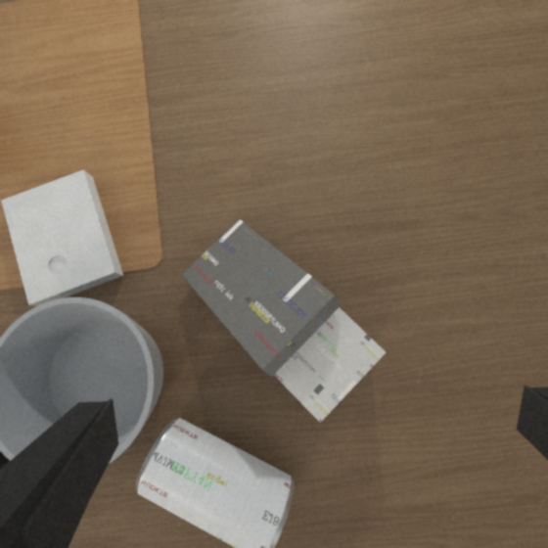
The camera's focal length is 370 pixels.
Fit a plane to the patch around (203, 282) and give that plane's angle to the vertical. 61 degrees
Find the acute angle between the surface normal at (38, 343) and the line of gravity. 77 degrees
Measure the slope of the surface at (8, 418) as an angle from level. 79 degrees
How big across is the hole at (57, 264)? 2 centimetres
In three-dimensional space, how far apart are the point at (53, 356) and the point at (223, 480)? 21 centimetres
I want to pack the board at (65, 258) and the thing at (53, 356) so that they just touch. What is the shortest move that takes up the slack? 3 centimetres
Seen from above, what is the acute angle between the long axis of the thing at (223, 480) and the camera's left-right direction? 25 degrees
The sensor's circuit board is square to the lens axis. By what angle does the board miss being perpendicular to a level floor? 81 degrees
